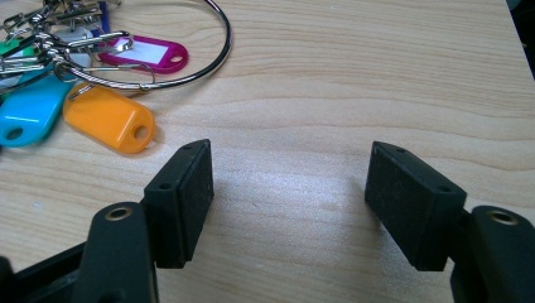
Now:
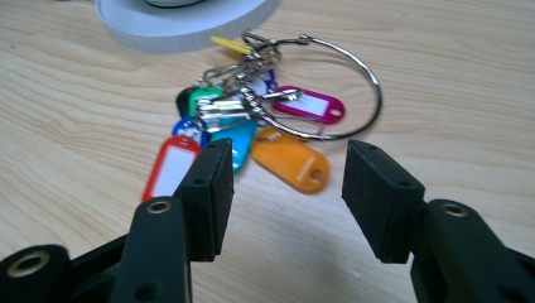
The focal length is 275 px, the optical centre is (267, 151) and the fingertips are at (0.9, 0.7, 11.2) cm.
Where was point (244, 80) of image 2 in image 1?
[41, 23]
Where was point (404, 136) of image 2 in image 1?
[252, 78]
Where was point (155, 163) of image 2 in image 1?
out of view
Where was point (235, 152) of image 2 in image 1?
[39, 117]
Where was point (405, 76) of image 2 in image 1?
[262, 14]
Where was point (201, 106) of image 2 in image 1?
out of view
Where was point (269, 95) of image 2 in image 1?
[79, 42]
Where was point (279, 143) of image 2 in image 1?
[96, 100]
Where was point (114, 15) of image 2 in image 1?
out of view
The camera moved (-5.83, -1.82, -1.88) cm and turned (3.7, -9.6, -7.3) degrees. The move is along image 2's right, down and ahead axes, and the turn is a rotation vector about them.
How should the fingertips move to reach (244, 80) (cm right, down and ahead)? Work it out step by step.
Match in image 1: (41, 23)
Lens distortion: small
Without the rotation = (41, 23) rotated by (-3.7, 9.6, 7.3) degrees = (128, 35)
Disparity in x = 128 − 244 = -116 px
Pixels from centre = 128 − 267 = -139 px
Depth = (focal length × move right − pixels from centre × move ahead) / disparity = (275 × (-5.83) − (-139) × (-1.88)) / (-116) = (-1603.25 − 261.32) / (-116) = -1864.57 / (-116) = 16.1 cm
Right of the camera = (x − centre x) × depth / focal length = (244 − 267) × 16.1 / 275 = -1.3 cm
Down from the camera = (y − centre y) × depth / focal length = (80 − 151) × 16.1 / 275 = -4.2 cm
From the fingertips = (right, down, depth) − fingertips = (-1.3, -4.2, 16.1) − (0.9, 0.7, 11.2) = (-2.2, -4.9, 4.9) cm
Between the fingers? no
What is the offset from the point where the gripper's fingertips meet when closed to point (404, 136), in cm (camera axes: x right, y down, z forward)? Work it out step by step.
Match in image 1: (252, 78)
Lens distortion: small
Without the rotation = (252, 78) rotated by (-3.7, 9.6, 7.3) degrees = (306, 98)
Disparity in x = 306 − 404 = -98 px
Pixels from centre = 306 − 267 = 39 px
Depth = (focal length × move right − pixels from centre × move ahead) / disparity = (275 × (-5.83) − 39 × (-1.88)) / (-98) = (-1603.25 − (-73.32)) / (-98) = -1529.93 / (-98) = 15.6 cm
Right of the camera = (x − centre x) × depth / focal length = (404 − 267) × 15.6 / 275 = 7.8 cm
Down from the camera = (y − centre y) × depth / focal length = (136 − 151) × 15.6 / 275 = -0.9 cm
From the fingertips = (right, down, depth) − fingertips = (7.8, -0.9, 15.6) − (0.9, 0.7, 11.2) = (6.9, -1.6, 4.4) cm
Between the fingers? no
